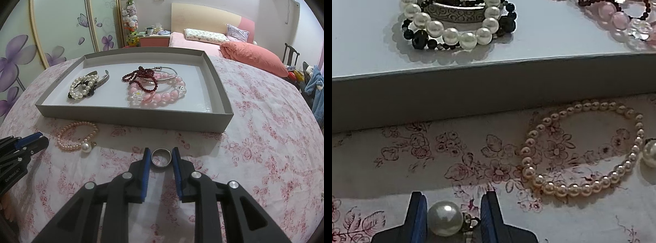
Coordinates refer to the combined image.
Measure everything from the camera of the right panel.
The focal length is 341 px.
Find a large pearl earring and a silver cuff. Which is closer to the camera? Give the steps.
Large pearl earring: at (445, 219), depth ≈ 11.6 cm
Silver cuff: at (455, 14), depth ≈ 19.8 cm
Compare the depths: 11.6 < 19.8
Closer: large pearl earring
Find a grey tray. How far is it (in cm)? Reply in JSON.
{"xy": [510, 91], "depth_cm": 14.7}
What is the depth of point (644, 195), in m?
0.133
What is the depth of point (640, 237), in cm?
12.1
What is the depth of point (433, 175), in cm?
13.8
